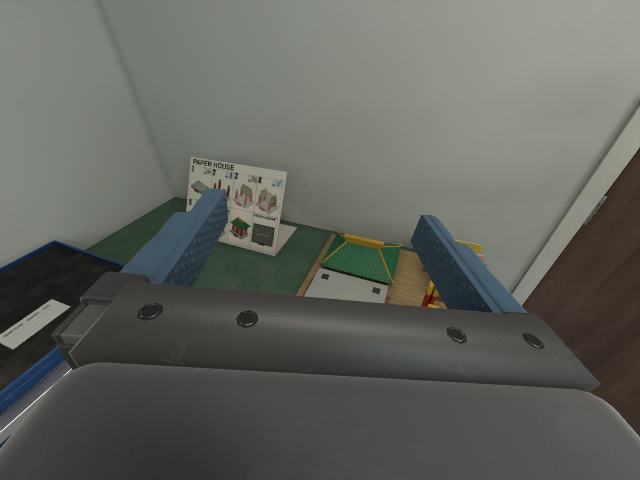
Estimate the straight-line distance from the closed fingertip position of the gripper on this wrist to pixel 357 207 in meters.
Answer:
0.843

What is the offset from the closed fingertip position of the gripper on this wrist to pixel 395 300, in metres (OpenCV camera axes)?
(0.220, 0.192, 0.612)

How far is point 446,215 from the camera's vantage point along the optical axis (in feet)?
2.847

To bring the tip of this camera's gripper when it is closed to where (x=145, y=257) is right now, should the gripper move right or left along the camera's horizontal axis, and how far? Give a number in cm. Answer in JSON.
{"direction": "left", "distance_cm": 6.2}

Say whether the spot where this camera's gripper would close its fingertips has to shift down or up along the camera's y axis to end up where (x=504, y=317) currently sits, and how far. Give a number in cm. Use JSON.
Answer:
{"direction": "down", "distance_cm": 3.5}

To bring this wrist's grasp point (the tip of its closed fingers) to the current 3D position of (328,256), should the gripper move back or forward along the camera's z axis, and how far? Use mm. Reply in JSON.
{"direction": "forward", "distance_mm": 715}

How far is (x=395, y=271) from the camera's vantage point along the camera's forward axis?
858mm

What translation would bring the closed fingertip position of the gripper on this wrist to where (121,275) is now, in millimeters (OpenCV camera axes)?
(-61, 24, -77)

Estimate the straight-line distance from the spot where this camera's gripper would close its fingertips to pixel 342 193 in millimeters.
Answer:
832

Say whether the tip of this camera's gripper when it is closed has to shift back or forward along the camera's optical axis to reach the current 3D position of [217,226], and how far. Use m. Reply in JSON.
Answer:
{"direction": "back", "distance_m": 0.023}

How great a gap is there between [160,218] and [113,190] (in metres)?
0.195

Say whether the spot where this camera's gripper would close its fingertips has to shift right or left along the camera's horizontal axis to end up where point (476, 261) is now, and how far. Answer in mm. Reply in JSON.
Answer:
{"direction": "right", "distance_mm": 68}

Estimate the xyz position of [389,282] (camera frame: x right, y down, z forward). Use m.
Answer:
(0.214, 0.131, 0.799)

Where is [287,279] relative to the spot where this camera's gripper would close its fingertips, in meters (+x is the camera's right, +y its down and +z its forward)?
(-0.110, 0.144, 0.704)

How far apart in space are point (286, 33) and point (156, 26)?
0.478 meters

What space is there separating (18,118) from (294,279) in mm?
952

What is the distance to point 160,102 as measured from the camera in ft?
3.370

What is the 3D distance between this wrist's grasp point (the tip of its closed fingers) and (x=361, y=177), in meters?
0.788

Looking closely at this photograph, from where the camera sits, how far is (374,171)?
0.870 metres

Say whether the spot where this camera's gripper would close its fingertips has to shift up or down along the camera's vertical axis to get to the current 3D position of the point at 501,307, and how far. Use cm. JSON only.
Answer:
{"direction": "down", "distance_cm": 3.7}
